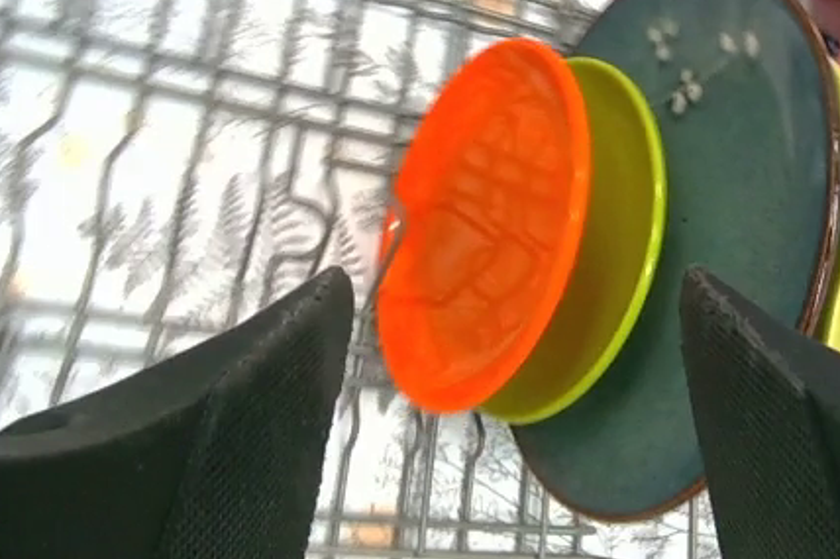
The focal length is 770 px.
Q: The dark green plate @ <752, 153> lands on which side, right or left, if the image is flipped side-to-side?
A: Left
Q: After a pan to centre the dark green plate @ <752, 153> that goes twice as far as needed, on which side of centre does the dark green plate @ <752, 153> end up, right or left?
A: Left
